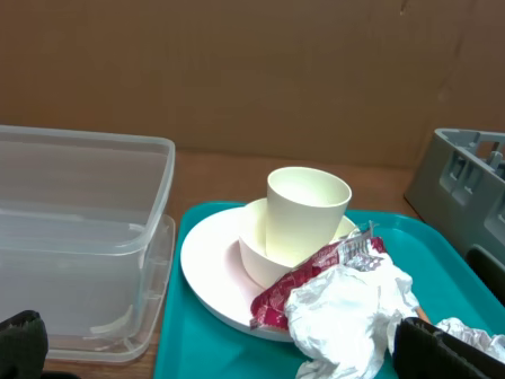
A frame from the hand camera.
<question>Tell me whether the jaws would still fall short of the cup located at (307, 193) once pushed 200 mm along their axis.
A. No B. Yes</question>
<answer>B</answer>
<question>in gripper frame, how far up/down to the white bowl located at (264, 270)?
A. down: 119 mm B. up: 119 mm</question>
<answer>A</answer>
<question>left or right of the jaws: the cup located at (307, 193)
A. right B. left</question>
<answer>A</answer>
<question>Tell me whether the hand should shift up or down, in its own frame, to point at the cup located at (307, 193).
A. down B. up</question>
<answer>A</answer>
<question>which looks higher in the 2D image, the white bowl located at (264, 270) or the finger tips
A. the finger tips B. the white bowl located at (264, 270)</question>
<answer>B</answer>
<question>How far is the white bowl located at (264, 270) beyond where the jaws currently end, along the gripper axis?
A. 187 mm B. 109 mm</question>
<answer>A</answer>
